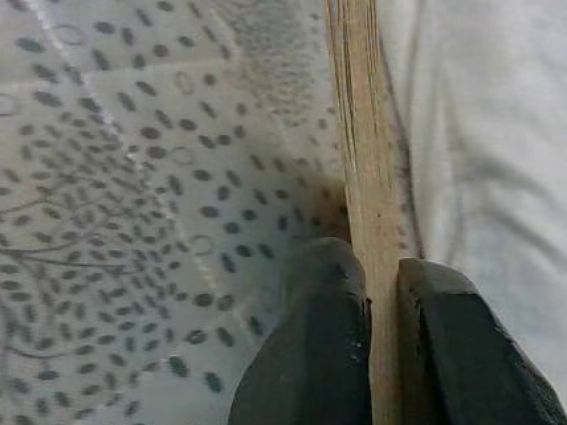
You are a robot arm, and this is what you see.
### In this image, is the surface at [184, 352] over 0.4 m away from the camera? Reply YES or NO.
NO

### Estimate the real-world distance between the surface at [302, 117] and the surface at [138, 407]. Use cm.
18.1 cm

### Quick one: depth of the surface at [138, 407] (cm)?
16.9 cm

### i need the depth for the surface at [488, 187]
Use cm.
29.0 cm

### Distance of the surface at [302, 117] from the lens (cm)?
29.9 cm

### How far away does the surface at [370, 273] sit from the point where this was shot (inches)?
3.9 in

